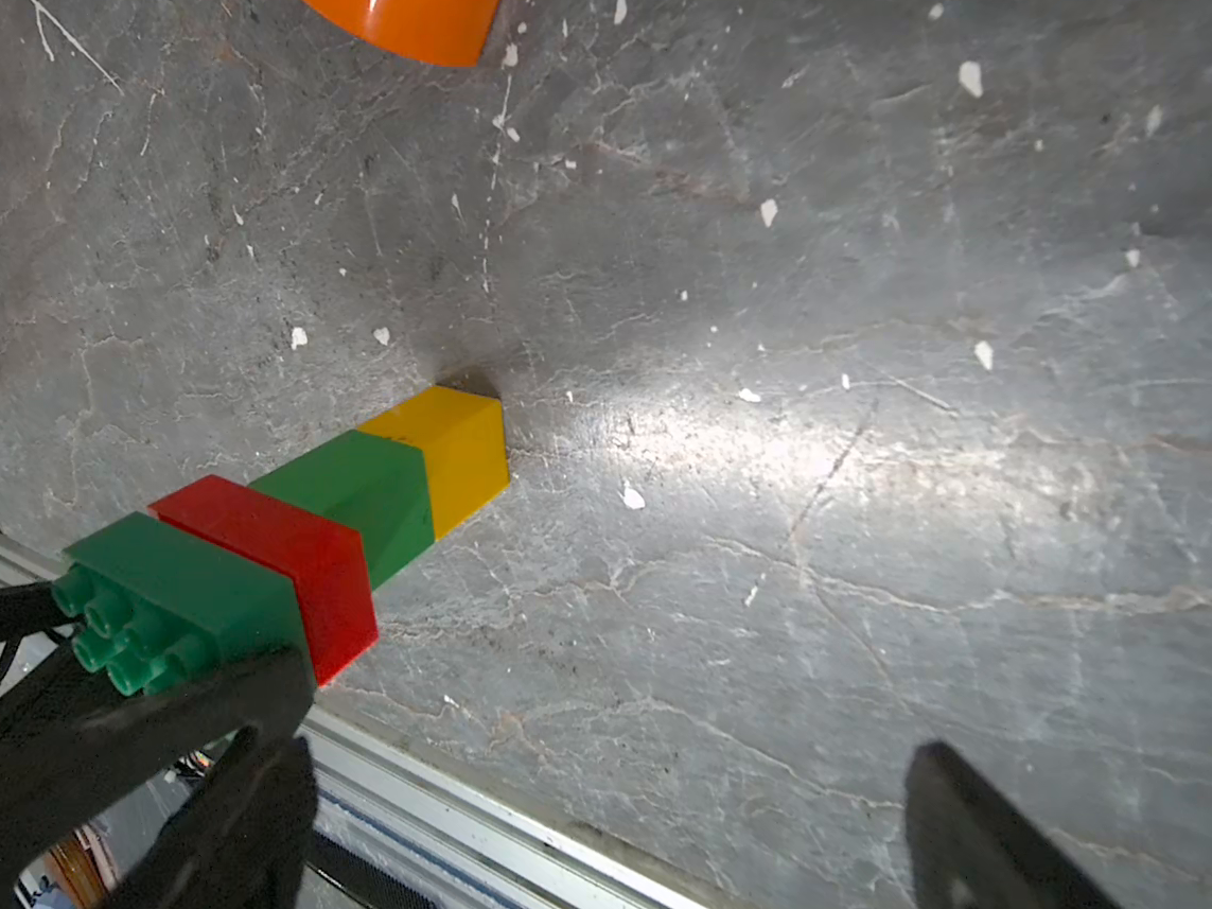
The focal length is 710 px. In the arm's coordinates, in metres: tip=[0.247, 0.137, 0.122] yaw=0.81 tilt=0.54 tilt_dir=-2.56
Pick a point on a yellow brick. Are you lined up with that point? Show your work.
Yellow brick: pixel (453, 425)
Going straight down, the gripper lands at: (844, 436)
Offset right in the image ≈ -0.120 m
Offset up in the image ≈ -0.018 m
Image right, in the arm's axes = (cos(yaw), sin(yaw)) = (cos(0.81), sin(0.81)) = (0.689, 0.724)
Image up, in the arm's axes = (-sin(yaw), cos(yaw)) = (-0.724, 0.689)
Move = offset right · image right + offset up · image up = -0.120 · (0.689, 0.724) + (-0.018) · (-0.724, 0.689) = (-0.070, -0.099) m
Goal = tip + move = (0.247, 0.137) + (-0.070, -0.099) = (0.177, 0.038) m
Length of the move = √((-0.070)² + (-0.099)²) = 0.121 m
Lined up (within 0.02 m)? 0.121 ≥ 0.02, so no
